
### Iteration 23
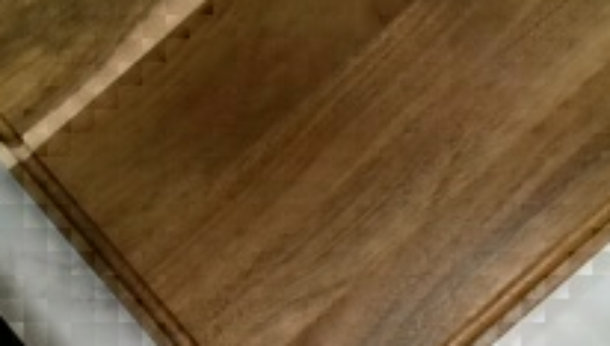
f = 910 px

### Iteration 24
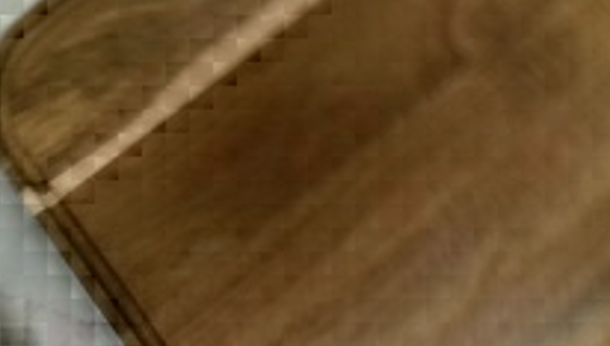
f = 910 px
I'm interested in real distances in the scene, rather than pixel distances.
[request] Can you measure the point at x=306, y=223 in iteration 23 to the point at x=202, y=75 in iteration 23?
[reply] My estimate is 9.3 centimeters.
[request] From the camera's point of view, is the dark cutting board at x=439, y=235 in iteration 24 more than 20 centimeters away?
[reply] yes
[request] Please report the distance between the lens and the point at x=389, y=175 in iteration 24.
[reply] Roughly 42.9 centimeters.
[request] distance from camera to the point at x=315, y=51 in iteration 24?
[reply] About 44.7 centimeters from the camera.
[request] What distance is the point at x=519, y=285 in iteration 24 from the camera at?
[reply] Close to 41.2 centimeters.
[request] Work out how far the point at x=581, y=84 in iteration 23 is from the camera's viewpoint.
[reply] 44.9 centimeters, roughly.
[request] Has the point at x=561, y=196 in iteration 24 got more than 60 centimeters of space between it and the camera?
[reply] no
